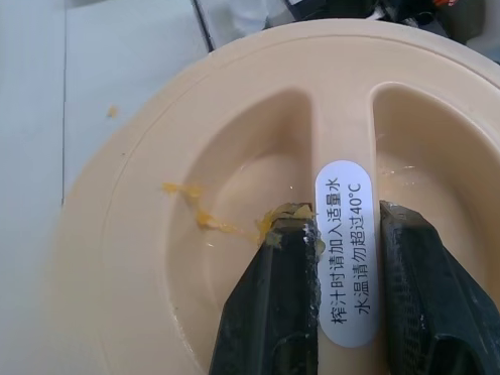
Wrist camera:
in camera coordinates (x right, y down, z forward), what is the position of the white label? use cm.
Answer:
(0.9, 1.5, 8.6)
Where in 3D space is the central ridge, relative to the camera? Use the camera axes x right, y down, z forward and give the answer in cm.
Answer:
(1.0, -1.3, 10.2)
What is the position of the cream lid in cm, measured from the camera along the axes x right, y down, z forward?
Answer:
(5.1, 0.3, 10.9)
